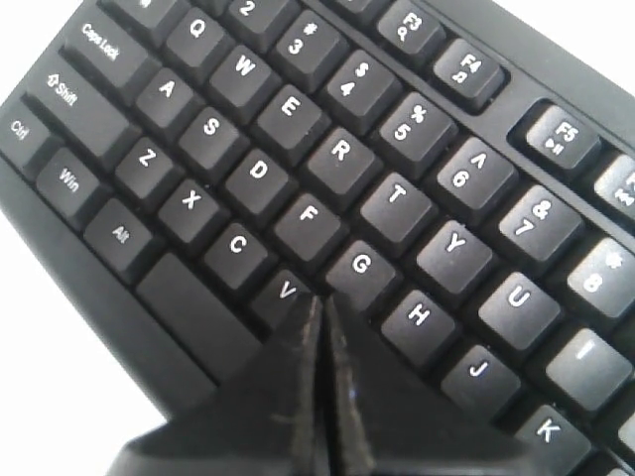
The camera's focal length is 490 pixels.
Prompt: How far ahead, along the approach direction, is the keyboard at (259, 169) from the gripper fingers in cm?
Response: approx. 3.1 cm

Prompt: If I want the fingers aimed exactly at the keyboard at (259, 169), how do I shift them without going forward in cm?
Response: 1.7 cm to the left / 3.9 cm up

